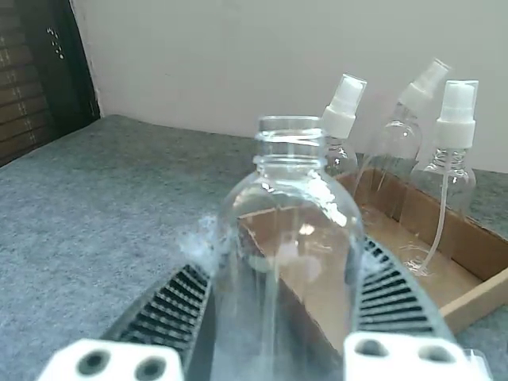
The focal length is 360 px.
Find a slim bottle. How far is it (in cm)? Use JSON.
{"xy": [443, 178], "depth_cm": 23.9}
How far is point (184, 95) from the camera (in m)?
0.518
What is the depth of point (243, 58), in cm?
45.5
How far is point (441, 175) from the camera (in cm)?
23.9
